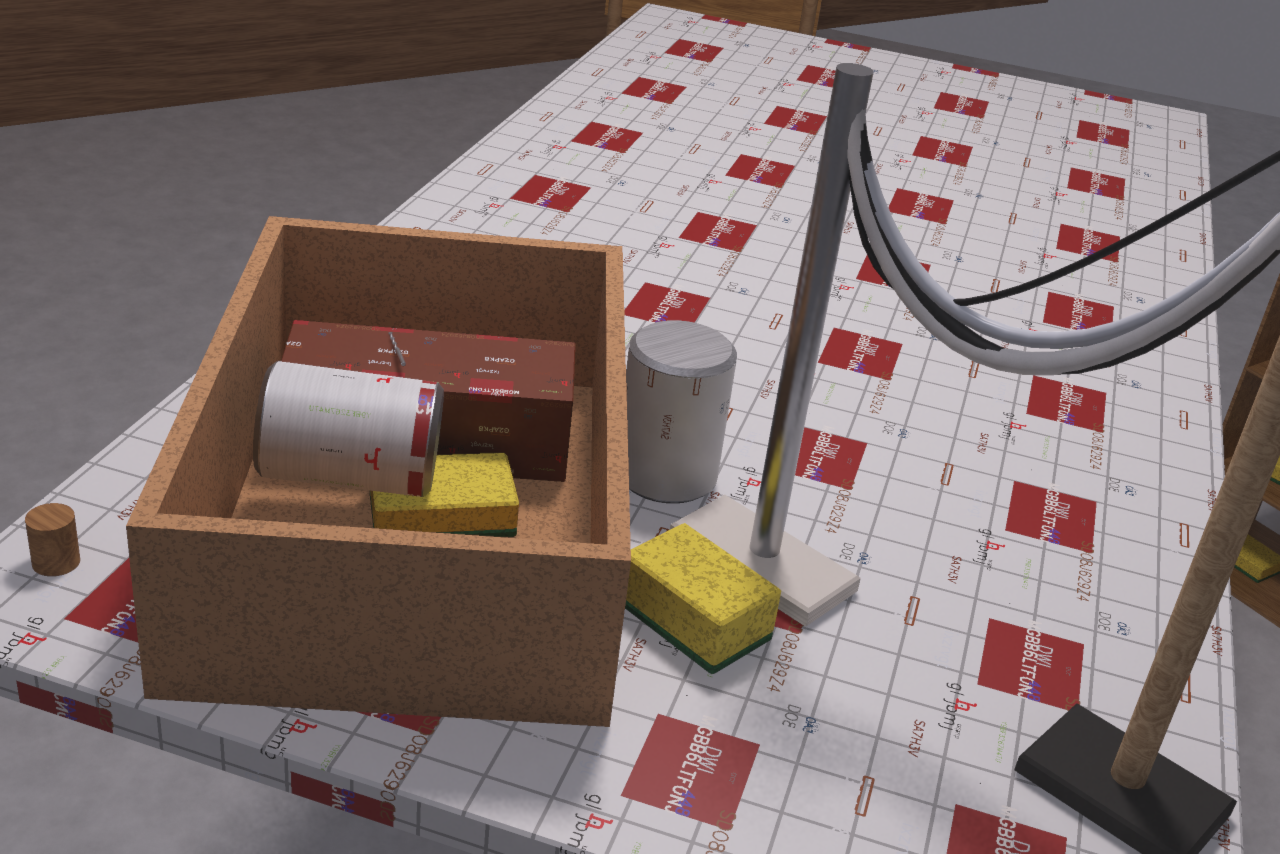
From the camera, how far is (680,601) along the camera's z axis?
0.871 m

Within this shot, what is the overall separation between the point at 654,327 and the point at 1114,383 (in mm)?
458

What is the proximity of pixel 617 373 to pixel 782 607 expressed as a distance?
18.3cm

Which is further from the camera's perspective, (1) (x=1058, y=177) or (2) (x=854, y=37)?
(2) (x=854, y=37)

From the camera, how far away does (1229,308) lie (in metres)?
3.606

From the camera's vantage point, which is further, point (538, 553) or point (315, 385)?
point (315, 385)

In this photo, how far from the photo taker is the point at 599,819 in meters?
0.769

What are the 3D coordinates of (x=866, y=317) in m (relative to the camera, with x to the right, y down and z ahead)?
(0.201, -0.097, 1.290)

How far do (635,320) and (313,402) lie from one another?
1.341ft

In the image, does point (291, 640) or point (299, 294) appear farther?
point (299, 294)

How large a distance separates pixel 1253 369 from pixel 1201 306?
6.325 feet

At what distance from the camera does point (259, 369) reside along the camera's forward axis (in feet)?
3.299

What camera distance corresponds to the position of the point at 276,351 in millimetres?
1066

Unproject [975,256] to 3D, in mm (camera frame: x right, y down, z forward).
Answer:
(329, -167, 1424)

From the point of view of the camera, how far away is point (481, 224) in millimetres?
1369

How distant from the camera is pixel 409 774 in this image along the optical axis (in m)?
0.781

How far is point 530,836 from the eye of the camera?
0.756m
